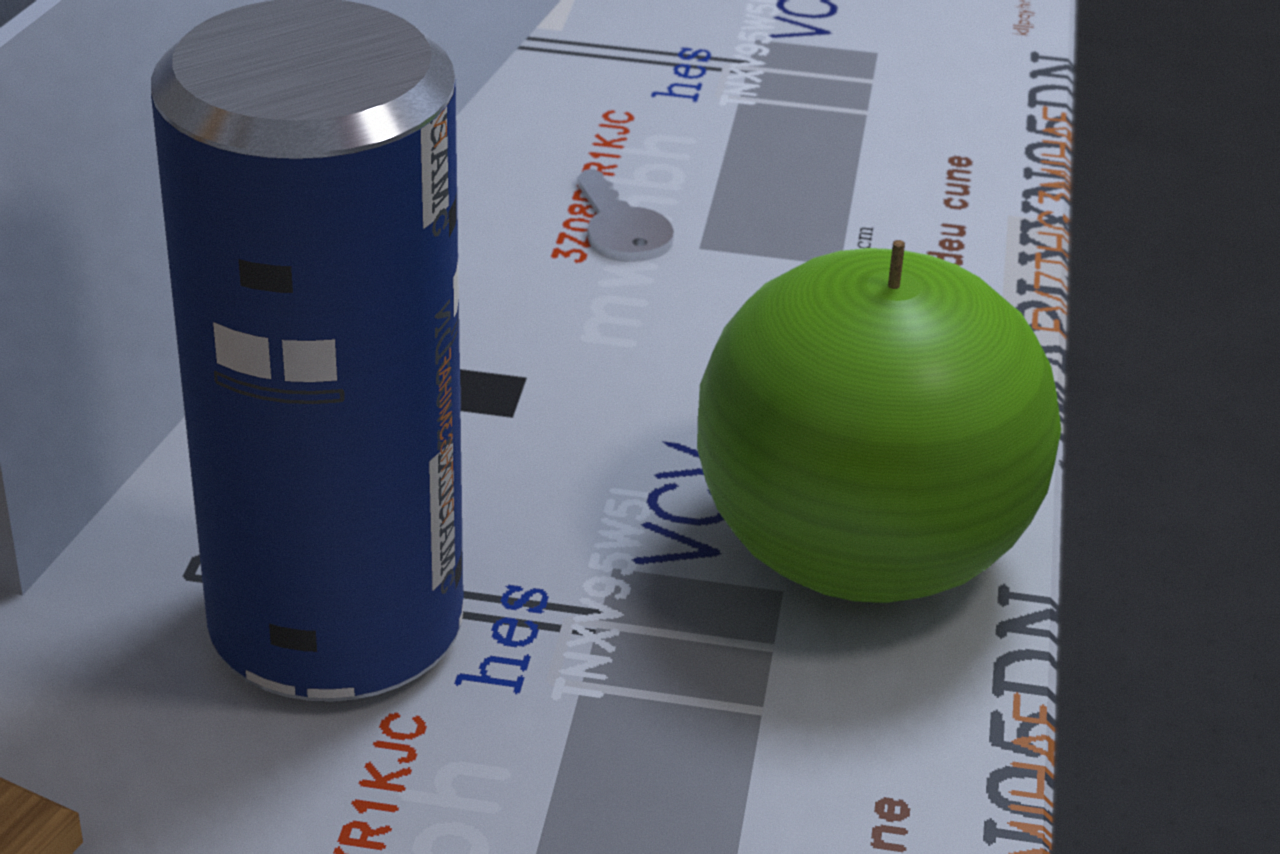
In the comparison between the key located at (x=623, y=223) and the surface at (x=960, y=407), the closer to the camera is the surface at (x=960, y=407).
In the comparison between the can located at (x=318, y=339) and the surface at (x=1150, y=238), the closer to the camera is the can located at (x=318, y=339).
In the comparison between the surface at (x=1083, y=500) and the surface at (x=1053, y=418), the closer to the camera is the surface at (x=1053, y=418).
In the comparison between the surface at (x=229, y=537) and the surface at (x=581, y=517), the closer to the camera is the surface at (x=229, y=537).
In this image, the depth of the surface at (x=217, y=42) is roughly 15.9 in.
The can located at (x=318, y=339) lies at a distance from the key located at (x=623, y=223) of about 8.3 in.
